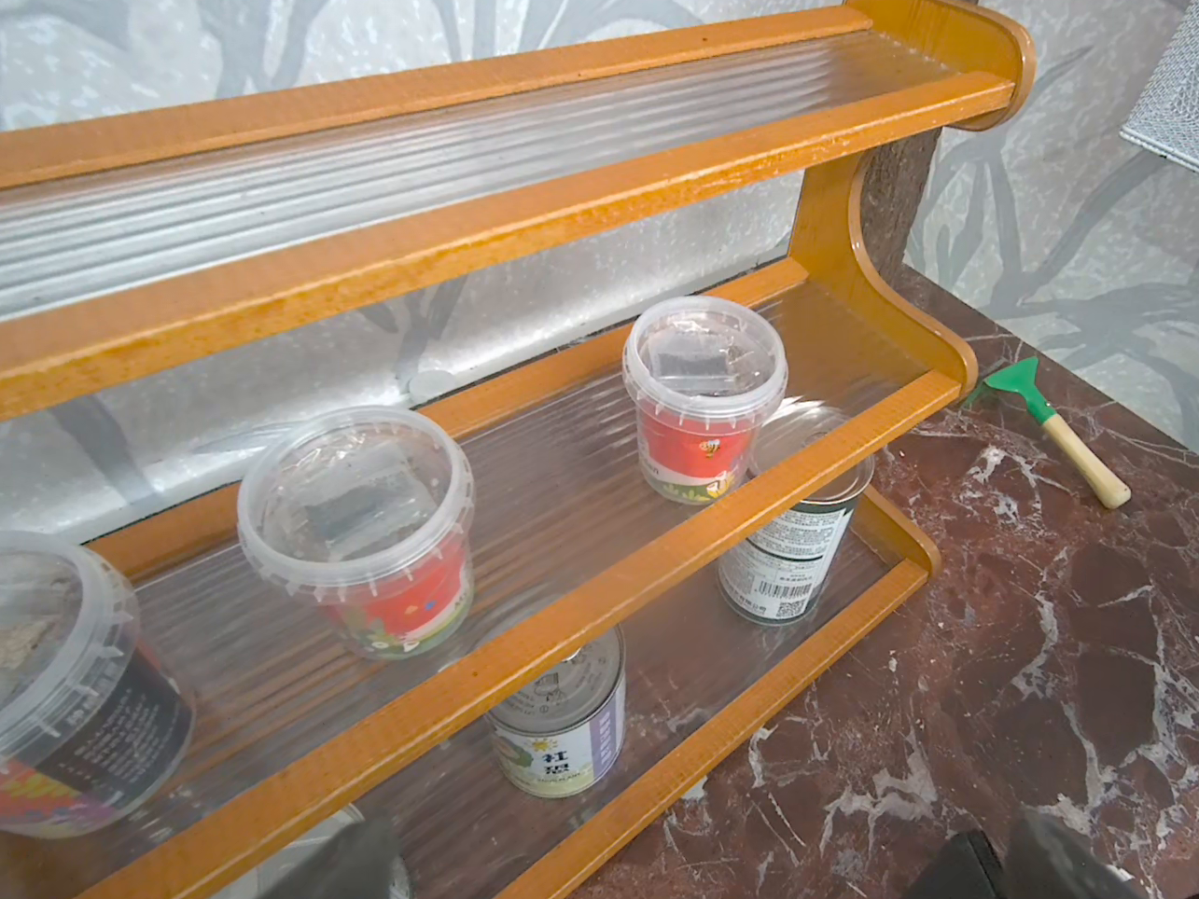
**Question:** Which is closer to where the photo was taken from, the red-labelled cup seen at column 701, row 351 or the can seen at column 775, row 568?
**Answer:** The red-labelled cup

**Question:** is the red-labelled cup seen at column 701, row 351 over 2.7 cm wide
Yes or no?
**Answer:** Yes

